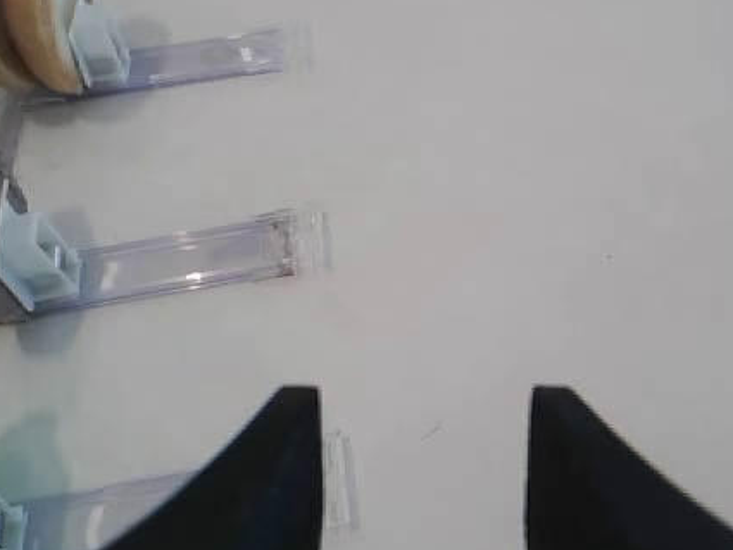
I want to know how far the spot at pixel 252,166 is from the spot at pixel 287,280. Use meters. A rough figure will do.
Answer: 0.08
In this picture, how far from the camera is the spot at pixel 221,456? Use meters. A rough figure will do.
Answer: 0.10
Farther one, the spot at pixel 444,300 or the spot at pixel 407,2?
Answer: spot at pixel 407,2
Estimate the real-world distance between the spot at pixel 685,295 and the spot at pixel 444,300. Use meters. A rough figure will do.
Answer: 0.11
Does the spot at pixel 287,280 lie beyond 0.7 m of the camera?
Answer: No.
